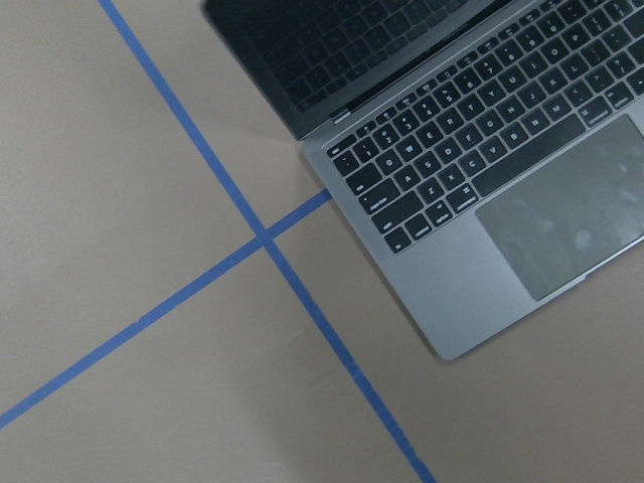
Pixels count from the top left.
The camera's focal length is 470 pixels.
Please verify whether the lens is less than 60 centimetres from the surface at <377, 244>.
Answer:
Yes
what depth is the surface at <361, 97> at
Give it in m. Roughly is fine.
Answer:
0.37 metres
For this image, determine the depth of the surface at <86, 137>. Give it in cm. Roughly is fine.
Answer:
41 centimetres
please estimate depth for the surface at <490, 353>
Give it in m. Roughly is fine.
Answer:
0.37 metres
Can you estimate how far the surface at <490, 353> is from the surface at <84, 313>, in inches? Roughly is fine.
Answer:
13 inches
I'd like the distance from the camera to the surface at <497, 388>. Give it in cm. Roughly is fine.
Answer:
37 centimetres
